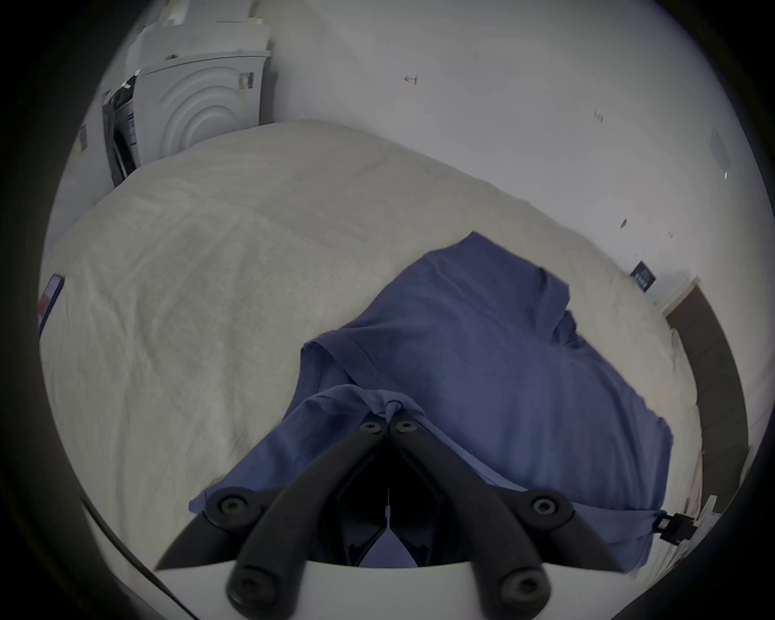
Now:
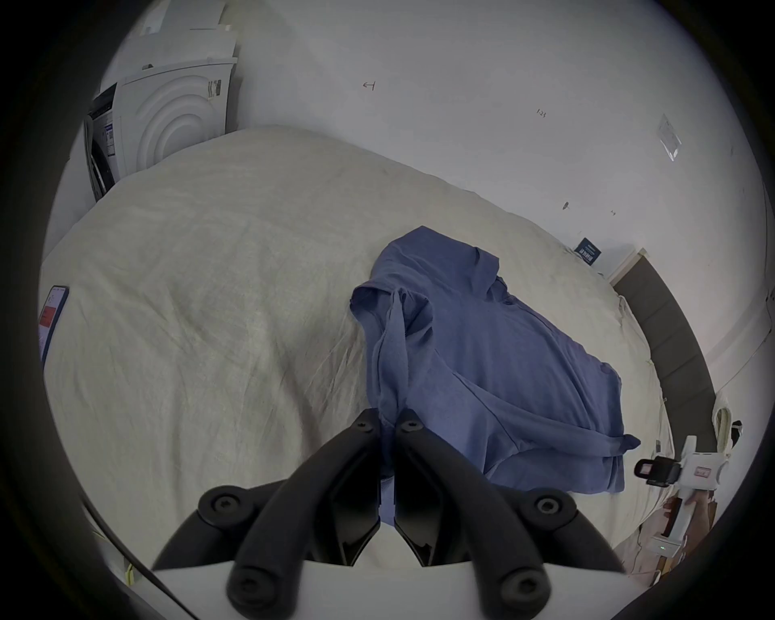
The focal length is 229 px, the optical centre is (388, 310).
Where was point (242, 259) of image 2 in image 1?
[221, 265]
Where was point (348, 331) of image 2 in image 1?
hidden
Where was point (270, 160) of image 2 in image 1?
[293, 151]
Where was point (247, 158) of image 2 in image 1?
[268, 148]
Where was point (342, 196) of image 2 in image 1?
[371, 191]
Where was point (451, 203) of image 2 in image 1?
[503, 210]
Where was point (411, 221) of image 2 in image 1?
[458, 227]
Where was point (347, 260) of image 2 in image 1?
[360, 274]
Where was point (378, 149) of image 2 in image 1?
[421, 148]
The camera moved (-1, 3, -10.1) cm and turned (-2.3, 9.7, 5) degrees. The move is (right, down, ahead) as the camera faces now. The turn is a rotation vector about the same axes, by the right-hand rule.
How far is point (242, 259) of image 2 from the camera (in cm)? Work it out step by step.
Match in image 1: (221, 265)
Lens distortion: too large to triangulate
Depth ≈ 25.4 cm
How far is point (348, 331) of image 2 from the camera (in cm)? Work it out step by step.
Match in image 1: hidden, so can't triangulate
Depth ≈ 24.9 cm
